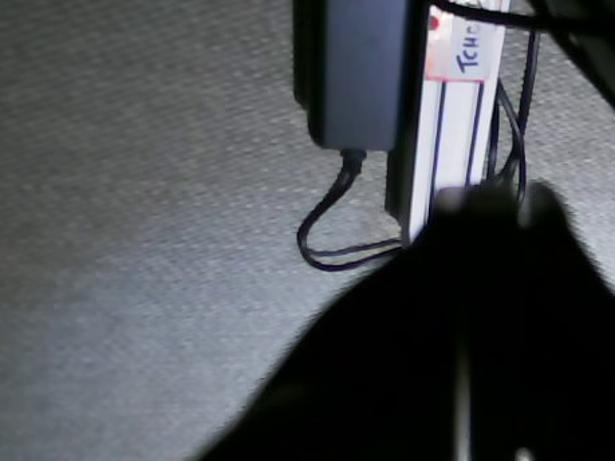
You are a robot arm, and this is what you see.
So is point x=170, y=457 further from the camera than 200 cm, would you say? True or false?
false

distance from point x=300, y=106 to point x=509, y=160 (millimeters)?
190 mm

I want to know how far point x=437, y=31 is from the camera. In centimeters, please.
53.2 cm

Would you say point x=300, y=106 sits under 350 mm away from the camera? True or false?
false

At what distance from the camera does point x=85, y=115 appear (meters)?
0.640 m

